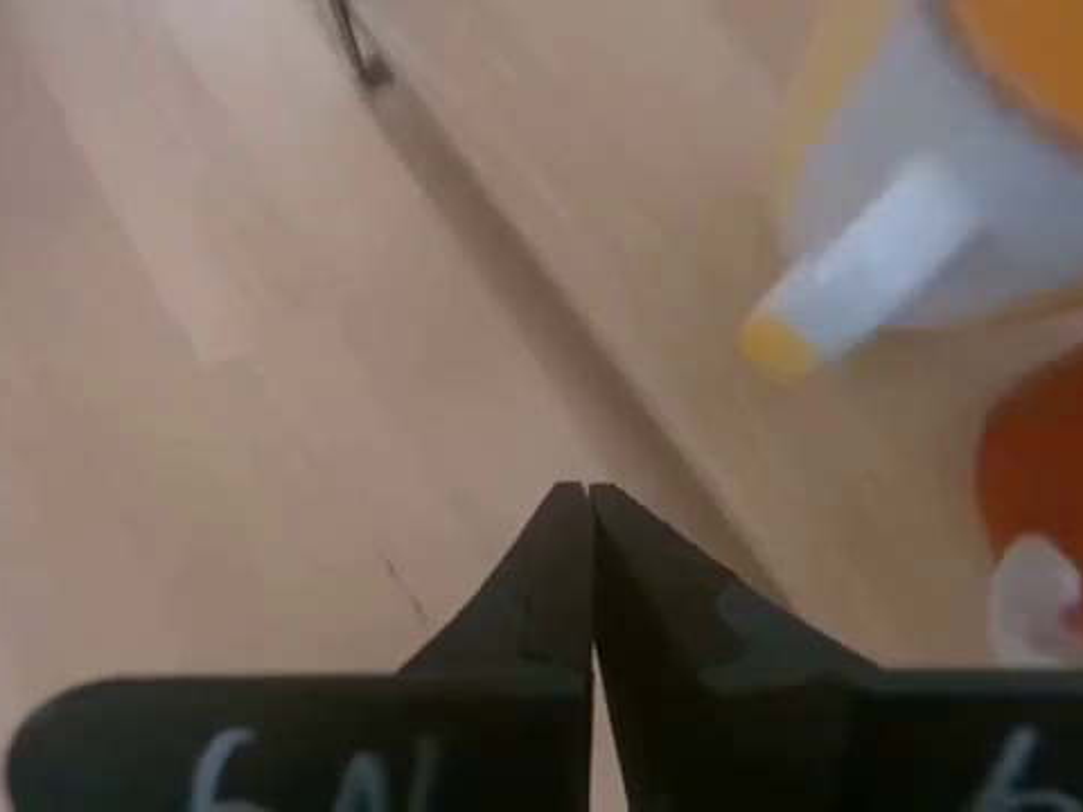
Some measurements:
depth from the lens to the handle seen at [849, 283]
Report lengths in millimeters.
121

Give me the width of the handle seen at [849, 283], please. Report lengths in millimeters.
16

